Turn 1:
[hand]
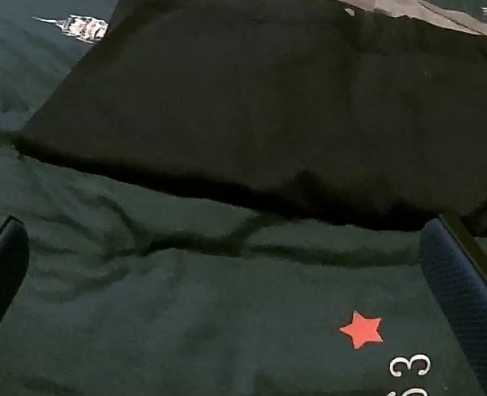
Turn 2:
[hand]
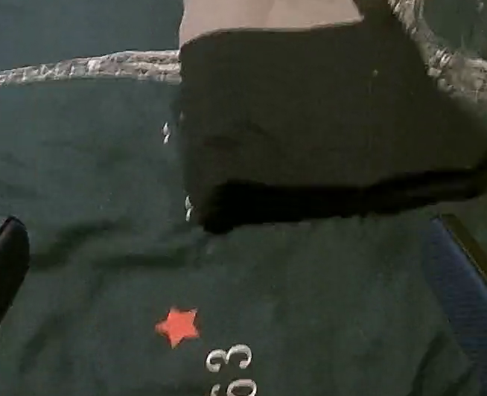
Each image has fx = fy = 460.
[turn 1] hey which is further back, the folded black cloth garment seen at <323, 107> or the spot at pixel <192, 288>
folded black cloth garment seen at <323, 107>

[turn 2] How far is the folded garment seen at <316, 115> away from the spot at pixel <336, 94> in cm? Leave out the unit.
3.5

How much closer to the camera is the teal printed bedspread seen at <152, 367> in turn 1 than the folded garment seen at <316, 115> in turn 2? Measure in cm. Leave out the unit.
13.4

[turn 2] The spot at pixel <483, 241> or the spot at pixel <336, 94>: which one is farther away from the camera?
spot at pixel <336, 94>

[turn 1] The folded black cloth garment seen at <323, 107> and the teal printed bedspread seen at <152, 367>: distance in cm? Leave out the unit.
25.1

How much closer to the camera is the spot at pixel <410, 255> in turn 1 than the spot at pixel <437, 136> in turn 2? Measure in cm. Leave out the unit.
5.9

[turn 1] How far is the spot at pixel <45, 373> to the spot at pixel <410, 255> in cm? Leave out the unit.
27.3

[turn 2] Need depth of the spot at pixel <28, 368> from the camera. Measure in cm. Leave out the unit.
29.0

